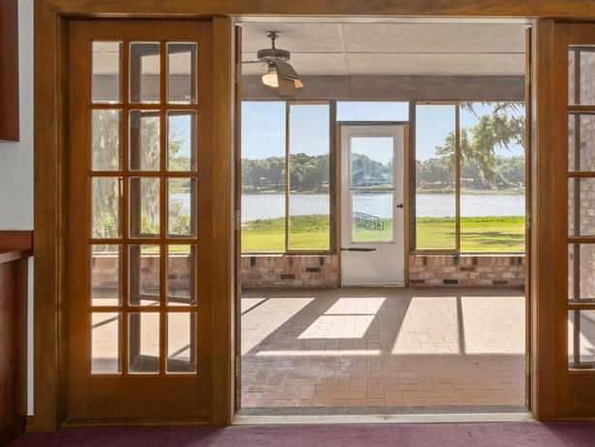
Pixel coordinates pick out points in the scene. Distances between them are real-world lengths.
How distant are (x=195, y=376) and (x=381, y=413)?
3.22 feet

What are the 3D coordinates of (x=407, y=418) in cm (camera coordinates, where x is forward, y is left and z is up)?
(316, -57, -99)

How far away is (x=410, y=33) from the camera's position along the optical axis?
5.47 metres

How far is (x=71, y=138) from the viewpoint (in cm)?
322

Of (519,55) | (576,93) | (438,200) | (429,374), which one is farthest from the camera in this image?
(438,200)

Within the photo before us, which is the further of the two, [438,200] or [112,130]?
[438,200]

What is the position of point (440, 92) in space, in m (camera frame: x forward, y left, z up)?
(7.44, -1.77, 1.62)

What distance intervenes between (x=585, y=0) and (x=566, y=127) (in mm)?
624

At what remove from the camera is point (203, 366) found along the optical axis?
319cm

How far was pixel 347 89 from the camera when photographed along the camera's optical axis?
7.55m

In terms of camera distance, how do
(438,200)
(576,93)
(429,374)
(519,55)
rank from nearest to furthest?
1. (576,93)
2. (429,374)
3. (519,55)
4. (438,200)

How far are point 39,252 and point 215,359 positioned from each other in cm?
99

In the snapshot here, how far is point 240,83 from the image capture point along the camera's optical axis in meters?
3.21

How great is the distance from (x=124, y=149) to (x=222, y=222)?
2.01 feet

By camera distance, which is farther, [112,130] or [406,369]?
[406,369]

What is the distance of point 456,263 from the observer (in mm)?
7462

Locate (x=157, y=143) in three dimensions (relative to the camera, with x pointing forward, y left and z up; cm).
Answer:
(318, 69, 40)

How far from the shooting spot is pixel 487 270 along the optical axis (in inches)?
291

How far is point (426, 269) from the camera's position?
24.7 feet

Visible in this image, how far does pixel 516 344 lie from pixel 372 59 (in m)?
3.47

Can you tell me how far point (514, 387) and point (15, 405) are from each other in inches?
105

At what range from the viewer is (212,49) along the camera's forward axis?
3116 millimetres

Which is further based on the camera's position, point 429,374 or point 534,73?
point 429,374
